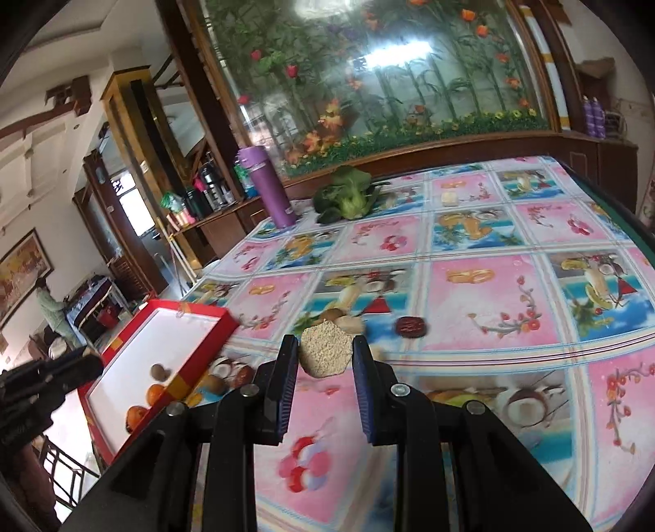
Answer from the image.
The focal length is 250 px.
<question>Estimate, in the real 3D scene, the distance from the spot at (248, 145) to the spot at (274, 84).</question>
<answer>around 42.8 cm</answer>
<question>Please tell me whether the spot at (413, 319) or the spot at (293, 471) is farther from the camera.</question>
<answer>the spot at (413, 319)</answer>
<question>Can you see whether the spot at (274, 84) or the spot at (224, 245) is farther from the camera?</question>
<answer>the spot at (224, 245)</answer>
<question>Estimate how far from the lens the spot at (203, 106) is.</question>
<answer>around 129.2 cm</answer>
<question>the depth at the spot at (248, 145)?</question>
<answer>around 139.2 cm</answer>
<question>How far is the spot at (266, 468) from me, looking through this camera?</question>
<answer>around 14.3 cm</answer>
